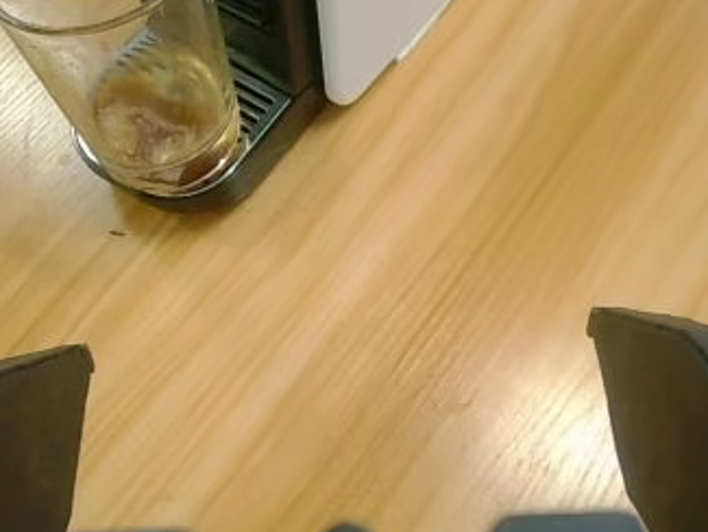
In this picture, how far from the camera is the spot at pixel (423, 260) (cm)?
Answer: 29.2 centimeters
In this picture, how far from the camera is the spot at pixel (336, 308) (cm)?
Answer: 28.2 centimeters
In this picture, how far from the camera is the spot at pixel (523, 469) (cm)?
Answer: 24.4 centimeters
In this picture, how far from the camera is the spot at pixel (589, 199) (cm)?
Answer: 30.5 centimeters
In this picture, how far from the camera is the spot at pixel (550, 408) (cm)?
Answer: 25.7 centimeters
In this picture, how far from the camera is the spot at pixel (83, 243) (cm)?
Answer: 30.2 centimeters
